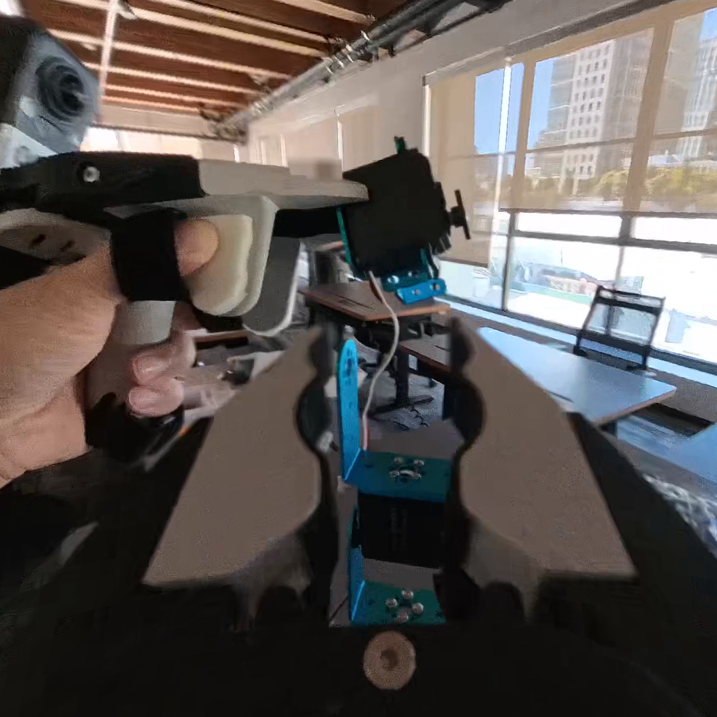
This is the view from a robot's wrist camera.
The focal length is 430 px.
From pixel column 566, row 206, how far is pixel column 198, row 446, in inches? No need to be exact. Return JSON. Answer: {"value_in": 174}
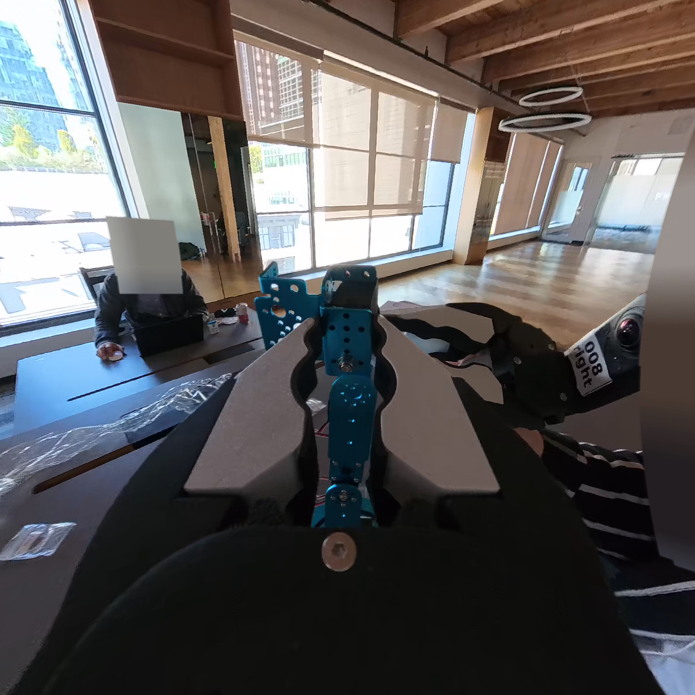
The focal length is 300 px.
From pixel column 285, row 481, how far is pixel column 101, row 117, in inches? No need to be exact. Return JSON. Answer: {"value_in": 145}
